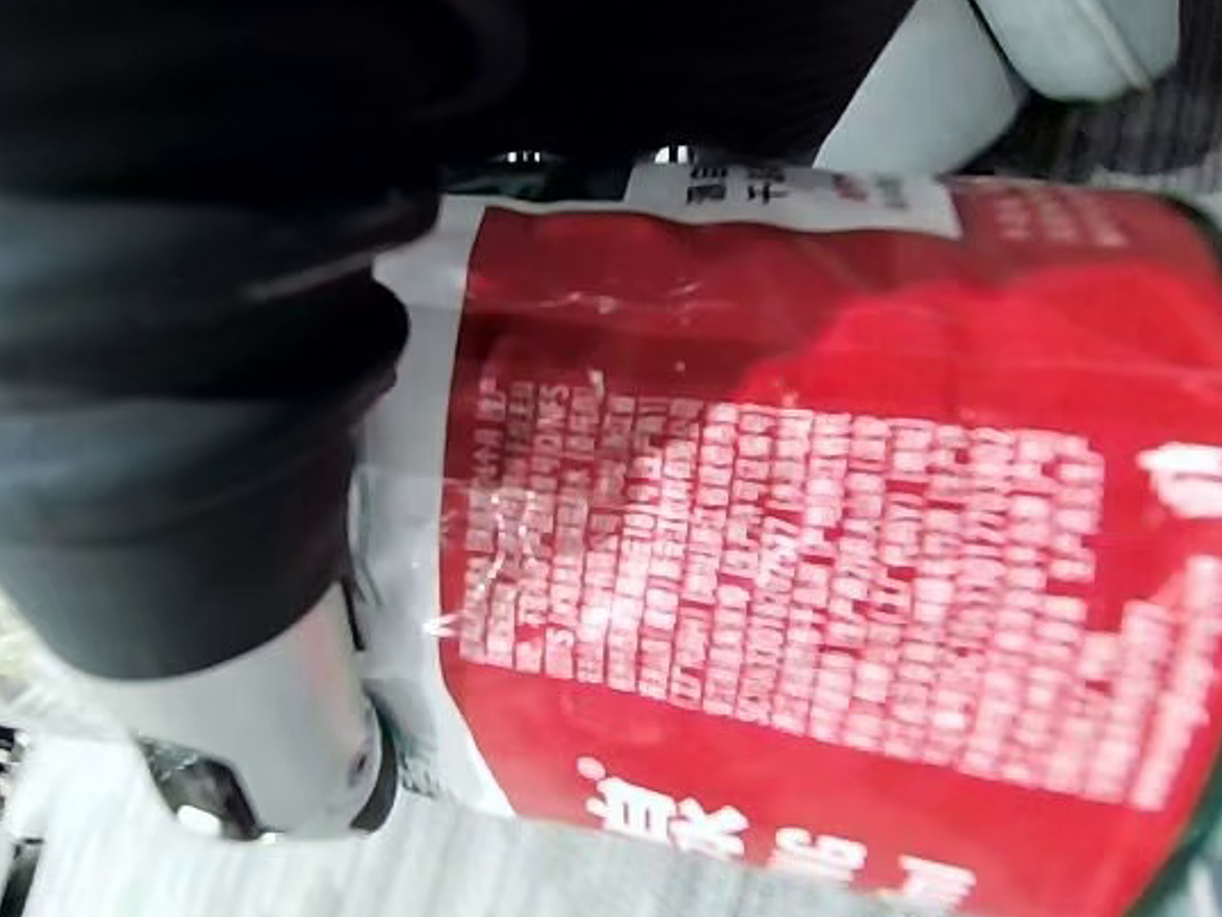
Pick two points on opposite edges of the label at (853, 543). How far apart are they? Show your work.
Actual size ≈ 8.0 cm
Opposite edges: (832, 872), (878, 184)
Apparent size = √((878 - 832)² + (872 - 184)²) = 690 px
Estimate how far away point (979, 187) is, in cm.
8.1
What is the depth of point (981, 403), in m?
0.066
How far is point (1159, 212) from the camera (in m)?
0.075
